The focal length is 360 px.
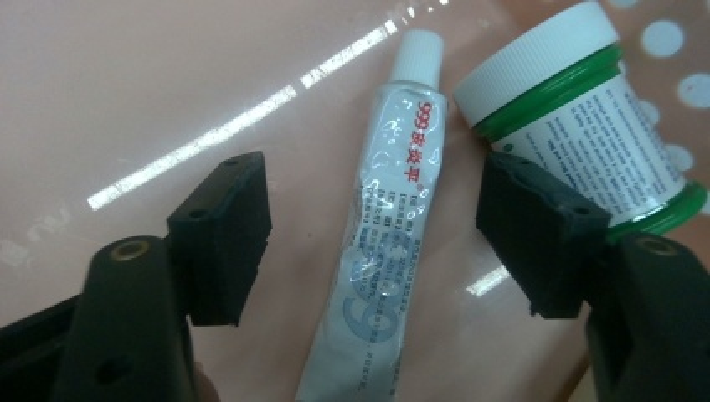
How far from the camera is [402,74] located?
0.10 meters

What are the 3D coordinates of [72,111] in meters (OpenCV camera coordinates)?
(-0.087, -0.028, 0.112)

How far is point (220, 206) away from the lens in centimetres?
7.1

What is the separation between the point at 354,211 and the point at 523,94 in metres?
0.05

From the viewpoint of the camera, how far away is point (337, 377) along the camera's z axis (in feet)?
0.32

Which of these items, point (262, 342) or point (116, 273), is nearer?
point (116, 273)

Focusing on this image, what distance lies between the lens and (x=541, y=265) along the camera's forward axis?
0.07 m

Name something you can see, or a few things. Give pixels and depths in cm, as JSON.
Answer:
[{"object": "green jar", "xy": [585, 118], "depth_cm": 8.1}, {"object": "white tube", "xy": [389, 208], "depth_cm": 9.8}]

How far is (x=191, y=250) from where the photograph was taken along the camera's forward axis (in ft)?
0.23

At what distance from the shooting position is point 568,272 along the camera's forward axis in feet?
0.23

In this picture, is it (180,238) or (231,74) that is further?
(231,74)

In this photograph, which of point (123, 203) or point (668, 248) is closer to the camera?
point (668, 248)

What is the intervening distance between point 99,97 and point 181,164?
33mm

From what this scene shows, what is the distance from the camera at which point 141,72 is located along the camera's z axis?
0.11 metres

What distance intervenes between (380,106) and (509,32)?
0.06 meters

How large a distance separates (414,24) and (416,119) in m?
0.04

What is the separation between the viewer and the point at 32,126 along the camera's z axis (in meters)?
0.11

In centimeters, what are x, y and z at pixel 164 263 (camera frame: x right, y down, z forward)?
(-3.4, 1.1, 6.4)
